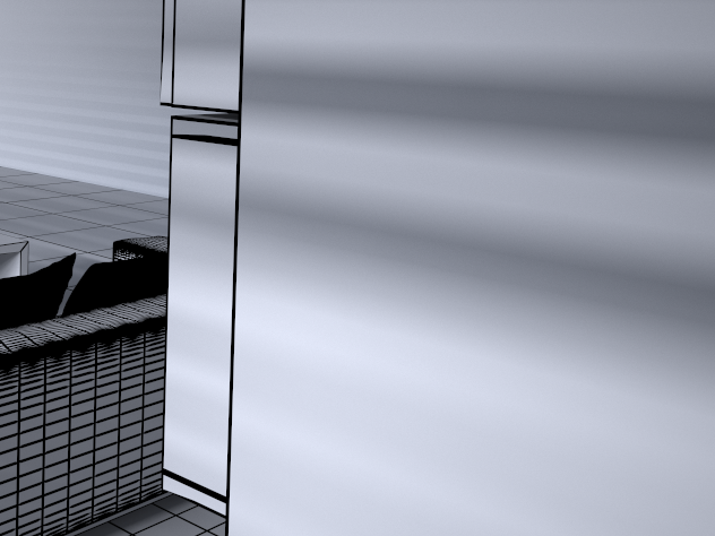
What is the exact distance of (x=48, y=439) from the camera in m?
2.39

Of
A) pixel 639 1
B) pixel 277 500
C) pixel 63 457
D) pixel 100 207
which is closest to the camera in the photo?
pixel 639 1

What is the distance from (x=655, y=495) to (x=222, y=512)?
0.60m

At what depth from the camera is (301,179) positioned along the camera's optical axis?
0.70 metres

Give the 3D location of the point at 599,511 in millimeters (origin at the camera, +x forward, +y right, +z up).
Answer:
(599, 135, -135)

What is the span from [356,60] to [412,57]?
4 centimetres

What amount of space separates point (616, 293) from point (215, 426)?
593 millimetres

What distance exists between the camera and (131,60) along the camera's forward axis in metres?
8.00

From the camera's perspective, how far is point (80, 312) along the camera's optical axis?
8.65ft

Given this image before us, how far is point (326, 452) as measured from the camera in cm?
72

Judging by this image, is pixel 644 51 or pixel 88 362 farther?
pixel 88 362

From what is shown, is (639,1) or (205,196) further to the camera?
(205,196)

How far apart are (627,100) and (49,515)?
86.1 inches

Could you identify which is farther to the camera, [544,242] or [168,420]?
[168,420]

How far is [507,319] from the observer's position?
616 mm

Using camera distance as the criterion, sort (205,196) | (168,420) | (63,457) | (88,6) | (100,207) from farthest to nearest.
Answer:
(88,6) → (100,207) → (63,457) → (168,420) → (205,196)

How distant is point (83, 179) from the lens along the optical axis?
28.2 ft

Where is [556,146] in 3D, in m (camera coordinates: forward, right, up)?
(0.58, 0.11, 0.07)

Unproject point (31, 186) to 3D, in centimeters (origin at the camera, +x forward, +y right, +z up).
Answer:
(826, -275, 68)

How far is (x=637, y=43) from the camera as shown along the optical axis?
0.54 m

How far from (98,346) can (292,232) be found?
185 centimetres

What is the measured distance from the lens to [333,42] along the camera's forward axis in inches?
26.2

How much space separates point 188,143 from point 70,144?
8029 mm
